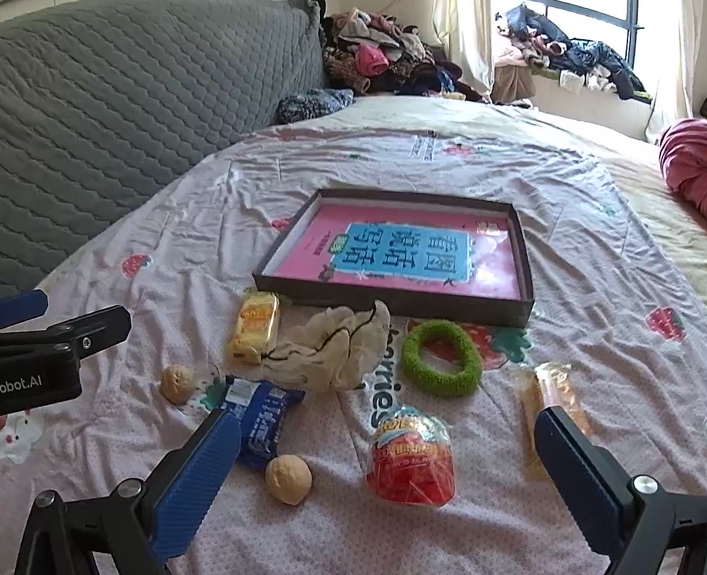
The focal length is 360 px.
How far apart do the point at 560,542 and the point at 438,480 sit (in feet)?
0.344

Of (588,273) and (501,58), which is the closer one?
(588,273)

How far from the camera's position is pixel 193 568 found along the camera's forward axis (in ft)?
0.527

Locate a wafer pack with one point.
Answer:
[551, 401]

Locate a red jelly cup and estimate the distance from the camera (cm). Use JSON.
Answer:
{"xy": [411, 462], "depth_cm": 17.9}

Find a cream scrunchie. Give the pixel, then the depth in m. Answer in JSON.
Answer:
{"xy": [335, 346], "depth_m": 0.262}

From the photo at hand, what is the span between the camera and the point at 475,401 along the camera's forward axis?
10.18 inches

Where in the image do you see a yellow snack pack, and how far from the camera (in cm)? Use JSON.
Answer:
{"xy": [255, 326], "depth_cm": 33.1}

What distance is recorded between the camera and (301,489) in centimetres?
20.5

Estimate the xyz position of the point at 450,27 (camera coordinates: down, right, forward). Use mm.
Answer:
(-1851, 622, 1933)

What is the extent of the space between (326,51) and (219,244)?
1641 mm

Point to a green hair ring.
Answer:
[440, 357]

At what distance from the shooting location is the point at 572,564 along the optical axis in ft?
0.465

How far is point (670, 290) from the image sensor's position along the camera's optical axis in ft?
1.137

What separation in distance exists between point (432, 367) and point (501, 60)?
2.616 meters

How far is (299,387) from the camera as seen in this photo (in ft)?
0.963

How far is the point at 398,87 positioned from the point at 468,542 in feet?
6.432

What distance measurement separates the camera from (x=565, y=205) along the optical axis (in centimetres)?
52.9

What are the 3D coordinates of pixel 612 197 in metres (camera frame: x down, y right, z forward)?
(-0.193, 0.516, 0.558)

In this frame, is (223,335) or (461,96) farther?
(461,96)

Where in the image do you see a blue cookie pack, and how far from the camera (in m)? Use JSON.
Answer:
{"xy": [263, 418], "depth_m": 0.250}

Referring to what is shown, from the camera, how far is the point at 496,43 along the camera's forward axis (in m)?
1.988

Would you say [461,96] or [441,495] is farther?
[461,96]
